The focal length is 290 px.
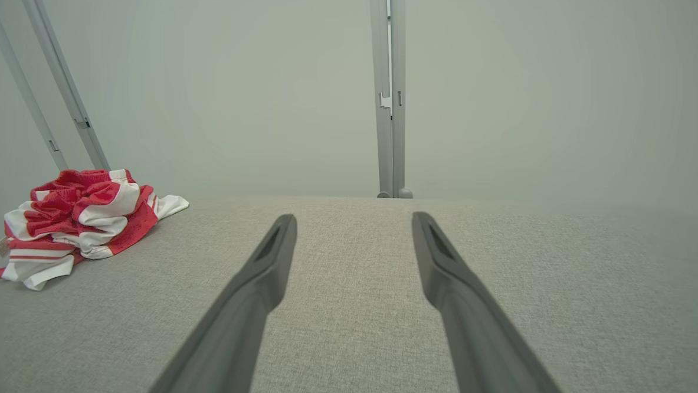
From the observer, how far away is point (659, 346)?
21.7 centimetres

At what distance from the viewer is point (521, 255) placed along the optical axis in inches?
12.86

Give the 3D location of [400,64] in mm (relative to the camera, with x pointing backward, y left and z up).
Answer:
(-697, -124, 315)

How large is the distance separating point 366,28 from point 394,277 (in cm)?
60.0

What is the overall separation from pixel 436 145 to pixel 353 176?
23.9 cm

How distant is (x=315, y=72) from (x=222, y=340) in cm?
76.4

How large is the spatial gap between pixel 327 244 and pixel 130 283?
0.242m

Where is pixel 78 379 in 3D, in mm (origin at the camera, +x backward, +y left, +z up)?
(-238, 238, -161)

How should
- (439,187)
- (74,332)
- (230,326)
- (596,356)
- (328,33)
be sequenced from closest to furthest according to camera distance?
(230,326)
(596,356)
(74,332)
(328,33)
(439,187)

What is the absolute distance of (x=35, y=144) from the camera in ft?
2.689

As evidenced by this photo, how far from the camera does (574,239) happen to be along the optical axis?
0.350m

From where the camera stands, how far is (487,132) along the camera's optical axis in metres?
0.714

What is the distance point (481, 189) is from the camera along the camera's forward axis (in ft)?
2.550

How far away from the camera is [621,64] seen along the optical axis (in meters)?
0.591

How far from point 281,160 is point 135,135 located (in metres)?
0.530

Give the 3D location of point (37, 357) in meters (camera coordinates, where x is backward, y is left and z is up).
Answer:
(-0.259, 0.303, -0.157)

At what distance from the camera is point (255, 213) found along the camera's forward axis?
479 mm

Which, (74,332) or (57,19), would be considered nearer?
(74,332)

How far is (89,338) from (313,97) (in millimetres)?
658

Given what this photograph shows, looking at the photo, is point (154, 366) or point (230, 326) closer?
point (230, 326)

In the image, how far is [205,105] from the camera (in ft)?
2.785

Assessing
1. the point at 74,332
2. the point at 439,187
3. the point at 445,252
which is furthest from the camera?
the point at 439,187

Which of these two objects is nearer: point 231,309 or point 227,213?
point 231,309
